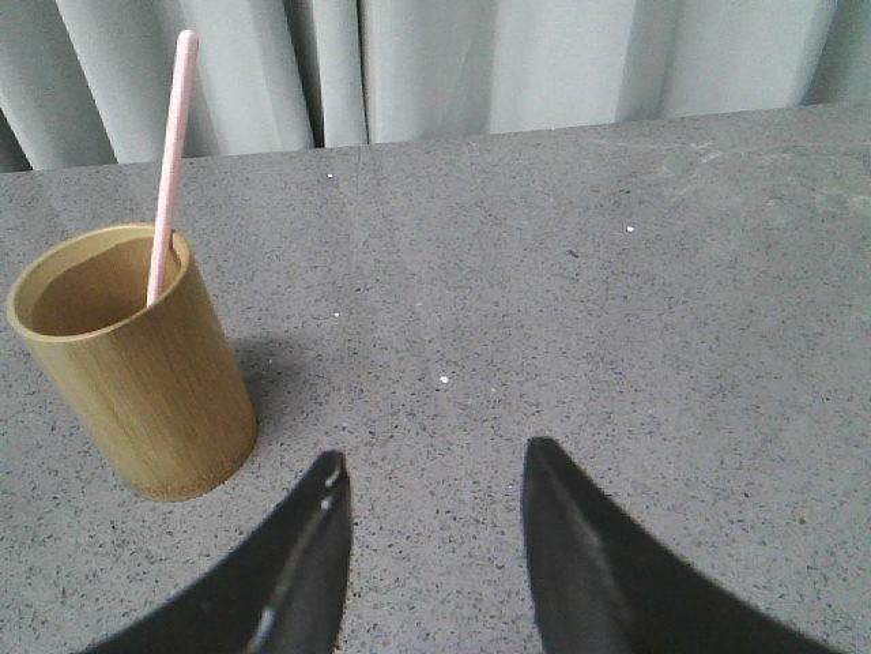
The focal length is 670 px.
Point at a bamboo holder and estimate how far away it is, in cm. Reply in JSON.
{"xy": [150, 378], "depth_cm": 30.0}
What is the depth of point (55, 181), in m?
0.621
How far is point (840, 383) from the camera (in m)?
0.398
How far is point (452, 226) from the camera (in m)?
0.537
